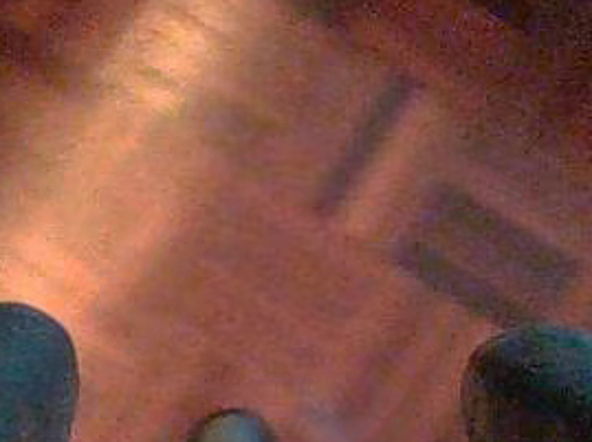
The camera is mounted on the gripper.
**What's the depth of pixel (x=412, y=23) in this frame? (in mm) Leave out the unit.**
712

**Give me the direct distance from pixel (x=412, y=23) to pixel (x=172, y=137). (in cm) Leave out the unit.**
20.2

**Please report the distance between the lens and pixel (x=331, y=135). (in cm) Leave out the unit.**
69.7

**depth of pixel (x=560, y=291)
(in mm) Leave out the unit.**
698

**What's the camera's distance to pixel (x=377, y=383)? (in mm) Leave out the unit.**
674

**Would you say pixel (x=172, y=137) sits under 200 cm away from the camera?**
Yes

